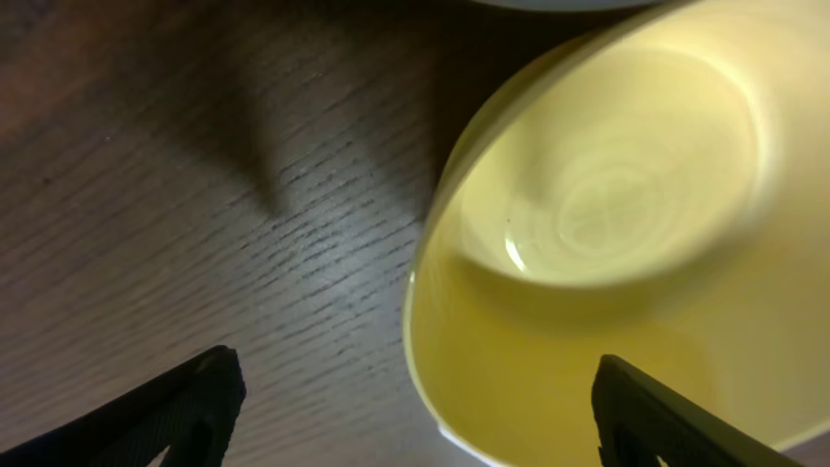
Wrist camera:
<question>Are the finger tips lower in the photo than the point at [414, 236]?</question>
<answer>yes</answer>
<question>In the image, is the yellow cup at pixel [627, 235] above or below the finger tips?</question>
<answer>above</answer>
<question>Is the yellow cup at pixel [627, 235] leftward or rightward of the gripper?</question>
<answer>right</answer>
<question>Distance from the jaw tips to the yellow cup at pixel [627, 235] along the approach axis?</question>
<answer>approximately 4.2 cm</answer>
